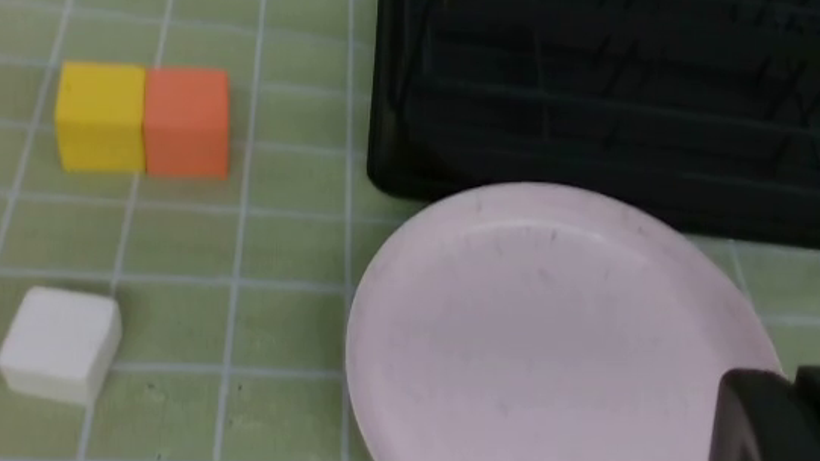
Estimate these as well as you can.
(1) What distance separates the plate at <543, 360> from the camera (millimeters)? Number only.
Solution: 407
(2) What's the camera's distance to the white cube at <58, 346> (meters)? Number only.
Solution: 0.343
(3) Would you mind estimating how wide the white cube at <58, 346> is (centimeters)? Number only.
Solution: 4.1
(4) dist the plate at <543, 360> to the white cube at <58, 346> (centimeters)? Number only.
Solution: 20.0
